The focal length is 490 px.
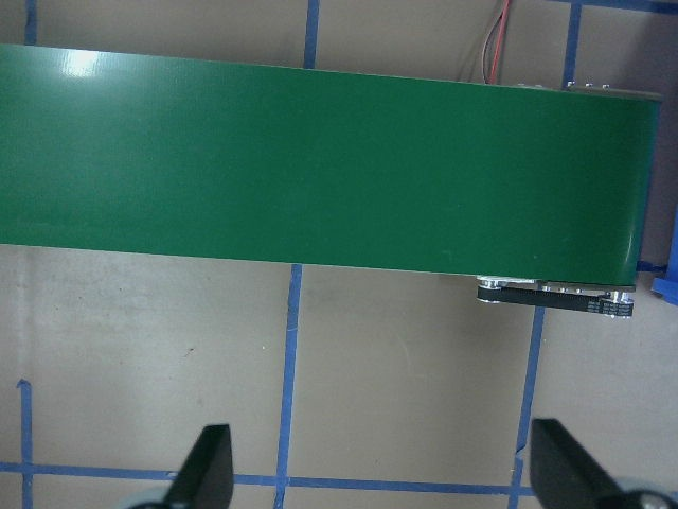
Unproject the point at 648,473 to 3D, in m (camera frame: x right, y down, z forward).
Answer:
(0.319, 0.227, 0.507)

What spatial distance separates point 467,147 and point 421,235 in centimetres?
7.7

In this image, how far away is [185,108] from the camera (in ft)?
1.226

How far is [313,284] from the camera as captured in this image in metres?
0.466

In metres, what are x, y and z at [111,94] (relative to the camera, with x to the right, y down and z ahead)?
(-0.173, -0.120, 0.371)

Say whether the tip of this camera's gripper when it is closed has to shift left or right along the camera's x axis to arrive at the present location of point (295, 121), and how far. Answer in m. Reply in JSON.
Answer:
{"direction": "left", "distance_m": 0.047}

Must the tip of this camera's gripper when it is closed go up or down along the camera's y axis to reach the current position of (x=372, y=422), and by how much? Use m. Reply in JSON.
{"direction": "down", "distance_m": 0.108}

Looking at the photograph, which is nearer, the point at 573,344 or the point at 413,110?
the point at 413,110

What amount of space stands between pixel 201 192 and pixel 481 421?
0.345 meters

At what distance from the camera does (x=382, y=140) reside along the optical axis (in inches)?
15.04

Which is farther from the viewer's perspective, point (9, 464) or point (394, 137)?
point (9, 464)

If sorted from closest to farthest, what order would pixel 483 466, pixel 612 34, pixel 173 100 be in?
pixel 173 100 < pixel 612 34 < pixel 483 466

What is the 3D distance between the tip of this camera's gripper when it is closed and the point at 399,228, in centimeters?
24.6

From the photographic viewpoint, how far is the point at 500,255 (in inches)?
15.60

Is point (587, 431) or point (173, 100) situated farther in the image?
point (587, 431)

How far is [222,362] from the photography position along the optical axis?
47.2 centimetres

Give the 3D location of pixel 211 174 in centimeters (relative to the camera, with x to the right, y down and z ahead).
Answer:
(-10.0, -6.2, 38.0)

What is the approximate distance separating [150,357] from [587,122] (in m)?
0.433

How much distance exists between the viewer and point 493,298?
427mm

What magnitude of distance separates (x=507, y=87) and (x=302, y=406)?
33.9cm

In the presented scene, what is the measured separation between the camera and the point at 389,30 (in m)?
0.439

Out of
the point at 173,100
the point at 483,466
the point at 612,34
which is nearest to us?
the point at 173,100

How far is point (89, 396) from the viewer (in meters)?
0.470

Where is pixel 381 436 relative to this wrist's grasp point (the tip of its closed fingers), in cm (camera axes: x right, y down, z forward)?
(2.9, 12.2, 32.8)

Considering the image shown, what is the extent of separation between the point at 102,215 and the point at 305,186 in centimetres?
15.9

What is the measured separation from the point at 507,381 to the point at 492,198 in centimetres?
20.0

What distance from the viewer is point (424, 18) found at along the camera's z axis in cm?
43.9
